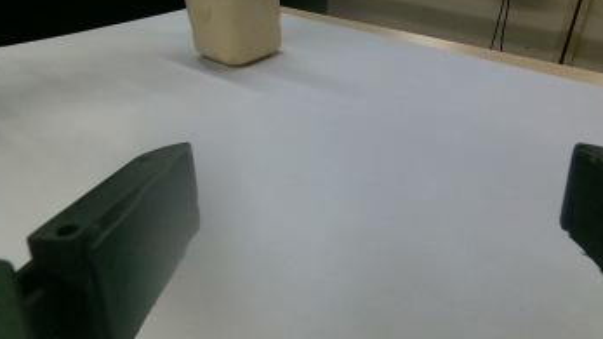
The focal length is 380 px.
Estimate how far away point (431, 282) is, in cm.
18.0
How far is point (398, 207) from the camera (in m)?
0.224
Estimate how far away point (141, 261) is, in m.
0.069
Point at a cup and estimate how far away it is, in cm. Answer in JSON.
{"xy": [231, 6], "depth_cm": 37.5}
